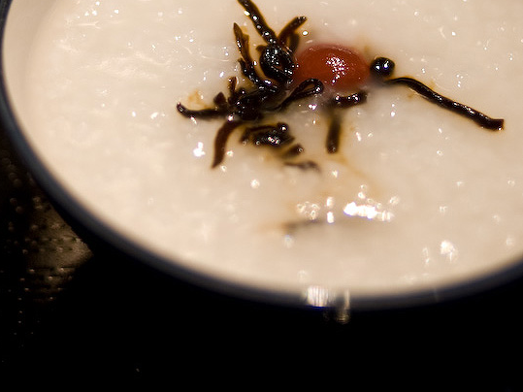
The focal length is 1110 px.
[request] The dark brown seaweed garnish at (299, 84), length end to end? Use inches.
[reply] 2.2 inches.
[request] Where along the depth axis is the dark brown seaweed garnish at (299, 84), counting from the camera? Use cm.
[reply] 19.1 centimetres.
